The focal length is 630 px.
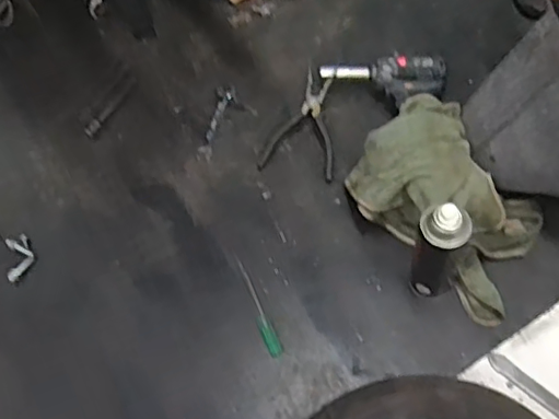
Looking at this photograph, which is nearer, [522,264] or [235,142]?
[522,264]

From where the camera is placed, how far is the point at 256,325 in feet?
2.71

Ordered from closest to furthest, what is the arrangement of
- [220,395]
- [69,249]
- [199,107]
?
1. [220,395]
2. [69,249]
3. [199,107]

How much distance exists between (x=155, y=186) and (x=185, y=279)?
16.2 centimetres

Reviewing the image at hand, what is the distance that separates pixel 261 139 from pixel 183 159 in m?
0.12

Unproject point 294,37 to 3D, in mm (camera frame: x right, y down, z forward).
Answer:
(29, -289, 1084)

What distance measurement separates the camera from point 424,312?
822mm

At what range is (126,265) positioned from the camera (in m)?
0.88

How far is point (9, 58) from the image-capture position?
106.7 cm

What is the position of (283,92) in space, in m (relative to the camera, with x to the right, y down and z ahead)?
(0.010, -0.186, 1.023)

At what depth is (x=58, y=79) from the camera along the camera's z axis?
1.04m

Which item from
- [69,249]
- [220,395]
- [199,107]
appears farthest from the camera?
[199,107]

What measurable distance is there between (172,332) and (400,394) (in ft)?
1.02

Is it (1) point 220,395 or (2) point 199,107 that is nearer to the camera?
(1) point 220,395

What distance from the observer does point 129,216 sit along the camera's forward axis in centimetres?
91.6

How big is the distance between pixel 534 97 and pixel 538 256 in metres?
0.21

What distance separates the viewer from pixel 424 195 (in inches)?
31.45

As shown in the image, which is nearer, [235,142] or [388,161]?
[388,161]

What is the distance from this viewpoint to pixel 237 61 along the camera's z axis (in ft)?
3.48

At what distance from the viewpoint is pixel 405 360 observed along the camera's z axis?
788mm

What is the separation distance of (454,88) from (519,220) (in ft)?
0.86

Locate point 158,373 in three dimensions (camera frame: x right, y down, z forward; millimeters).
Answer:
(-152, 208, 798)

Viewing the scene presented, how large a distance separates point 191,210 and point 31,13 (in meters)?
0.48
